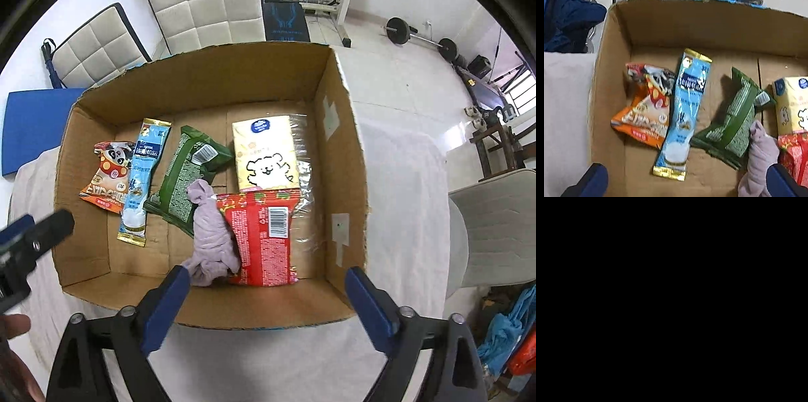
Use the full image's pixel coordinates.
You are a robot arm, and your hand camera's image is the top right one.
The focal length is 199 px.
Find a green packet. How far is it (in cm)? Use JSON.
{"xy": [733, 120], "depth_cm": 21.9}
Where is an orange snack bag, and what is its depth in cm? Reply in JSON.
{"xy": [641, 113], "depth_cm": 20.1}
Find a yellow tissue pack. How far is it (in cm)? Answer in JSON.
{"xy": [798, 104], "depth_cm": 22.0}
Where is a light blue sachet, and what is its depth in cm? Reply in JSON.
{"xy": [682, 113], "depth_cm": 23.0}
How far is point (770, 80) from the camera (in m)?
0.269
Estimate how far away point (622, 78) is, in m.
0.225
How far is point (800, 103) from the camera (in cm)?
22.0
